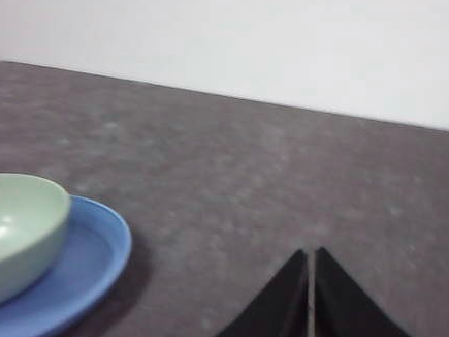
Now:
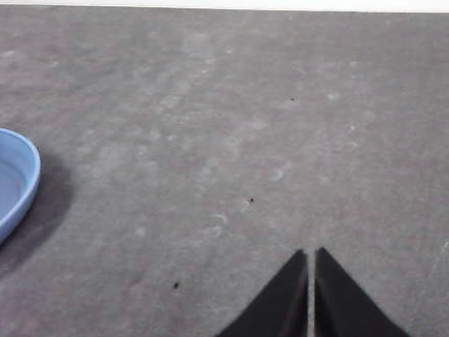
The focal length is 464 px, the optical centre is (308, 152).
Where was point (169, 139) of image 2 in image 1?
[241, 232]
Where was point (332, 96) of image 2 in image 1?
[395, 212]
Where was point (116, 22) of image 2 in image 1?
[205, 108]
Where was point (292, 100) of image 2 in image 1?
[356, 210]
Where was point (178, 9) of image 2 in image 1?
[260, 102]
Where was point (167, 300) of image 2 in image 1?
out of view
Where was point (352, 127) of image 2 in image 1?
[412, 248]
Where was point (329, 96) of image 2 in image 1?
[392, 211]
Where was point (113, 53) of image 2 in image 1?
[199, 138]
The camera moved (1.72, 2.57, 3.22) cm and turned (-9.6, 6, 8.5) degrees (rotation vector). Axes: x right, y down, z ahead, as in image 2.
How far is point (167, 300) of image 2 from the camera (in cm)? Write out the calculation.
Same point in image 1: out of view, so can't triangulate
Depth: about 26.2 cm
